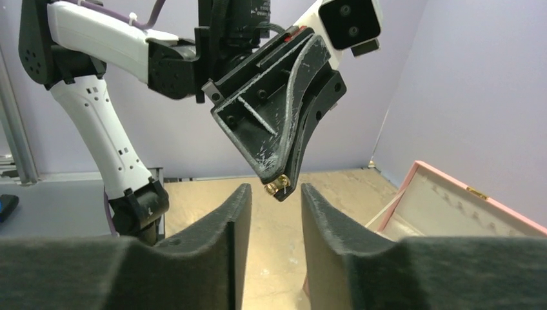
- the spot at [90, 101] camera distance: 42.2 centimetres
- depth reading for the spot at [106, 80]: 63.6 centimetres
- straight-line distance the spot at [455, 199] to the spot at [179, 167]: 68.1 centimetres
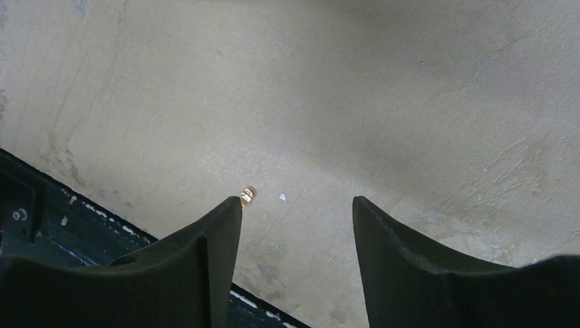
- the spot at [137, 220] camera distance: 30.4 centimetres
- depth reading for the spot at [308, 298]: 25.4 centimetres
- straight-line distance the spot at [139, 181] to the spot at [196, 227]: 22.1 centimetres
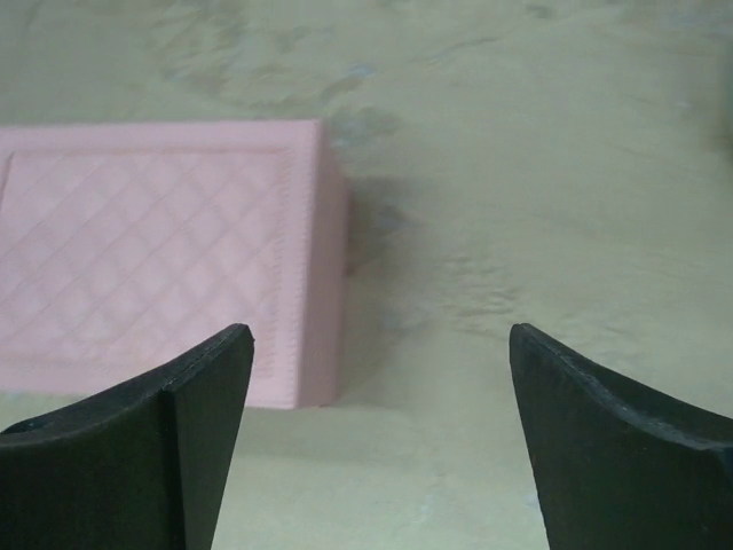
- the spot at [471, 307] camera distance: 36.9 centimetres
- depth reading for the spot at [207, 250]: 29.6 centimetres
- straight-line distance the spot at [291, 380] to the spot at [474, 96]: 27.4 centimetres
